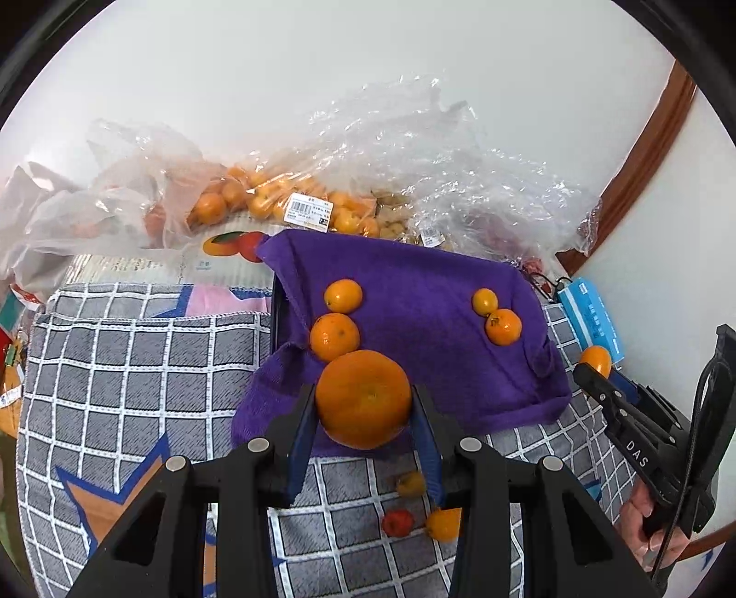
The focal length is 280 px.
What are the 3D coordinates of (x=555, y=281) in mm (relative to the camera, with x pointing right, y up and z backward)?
(389, 77, -472)

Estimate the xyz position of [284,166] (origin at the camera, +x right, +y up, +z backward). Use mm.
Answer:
(-92, 179, -289)

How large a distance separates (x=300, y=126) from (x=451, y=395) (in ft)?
1.089

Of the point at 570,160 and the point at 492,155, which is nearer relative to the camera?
the point at 492,155

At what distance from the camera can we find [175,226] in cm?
19.9

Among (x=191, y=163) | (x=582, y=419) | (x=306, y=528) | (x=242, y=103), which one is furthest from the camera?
(x=582, y=419)

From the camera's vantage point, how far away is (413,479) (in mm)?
189

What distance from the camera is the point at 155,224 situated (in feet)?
0.705

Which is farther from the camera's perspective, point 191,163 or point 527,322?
point 527,322

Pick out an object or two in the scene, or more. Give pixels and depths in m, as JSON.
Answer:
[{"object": "smaller mandarin", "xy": [335, 337], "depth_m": 0.221}, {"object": "purple towel", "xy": [414, 368], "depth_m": 0.261}, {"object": "grey checked cloth", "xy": [138, 359], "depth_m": 0.187}, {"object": "dark tray", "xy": [276, 313], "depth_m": 0.221}, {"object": "round orange", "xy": [364, 398], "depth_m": 0.102}]

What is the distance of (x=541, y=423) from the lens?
10.45 inches

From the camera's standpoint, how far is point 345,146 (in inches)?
11.18

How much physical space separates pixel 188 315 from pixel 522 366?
0.369 meters

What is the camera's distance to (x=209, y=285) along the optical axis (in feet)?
0.812

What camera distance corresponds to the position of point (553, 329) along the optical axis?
368 millimetres

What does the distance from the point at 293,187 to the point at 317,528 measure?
34.3cm

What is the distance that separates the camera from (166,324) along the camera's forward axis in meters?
0.212

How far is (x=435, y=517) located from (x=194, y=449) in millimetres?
189
